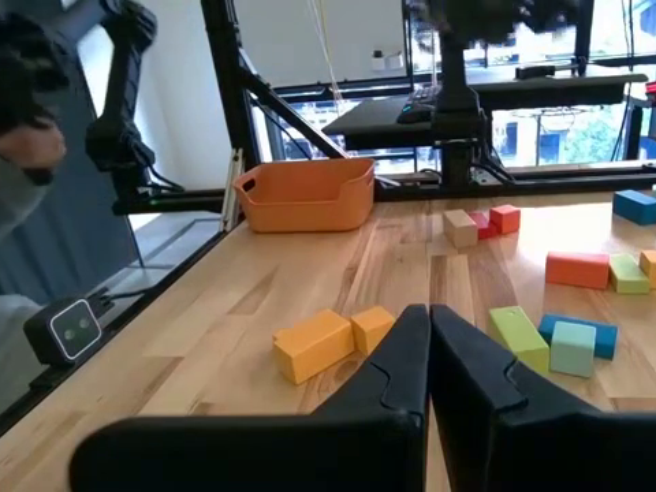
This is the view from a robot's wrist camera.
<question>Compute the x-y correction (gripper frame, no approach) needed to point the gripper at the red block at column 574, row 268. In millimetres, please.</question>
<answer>178 millimetres to the right, 124 millimetres down</answer>
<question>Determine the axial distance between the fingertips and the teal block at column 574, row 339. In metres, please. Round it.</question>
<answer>0.19 metres</answer>
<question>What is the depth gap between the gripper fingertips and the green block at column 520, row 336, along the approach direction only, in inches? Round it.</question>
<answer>8 inches</answer>
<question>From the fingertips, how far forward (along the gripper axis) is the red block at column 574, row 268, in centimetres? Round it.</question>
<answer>32 centimetres</answer>
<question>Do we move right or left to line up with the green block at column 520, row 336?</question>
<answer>right</answer>
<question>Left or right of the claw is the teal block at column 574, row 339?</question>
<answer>right</answer>
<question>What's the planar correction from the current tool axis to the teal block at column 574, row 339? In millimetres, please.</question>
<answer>127 millimetres to the right, 126 millimetres down</answer>
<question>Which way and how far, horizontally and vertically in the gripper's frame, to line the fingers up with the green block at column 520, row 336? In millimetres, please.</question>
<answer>88 millimetres to the right, 127 millimetres down</answer>
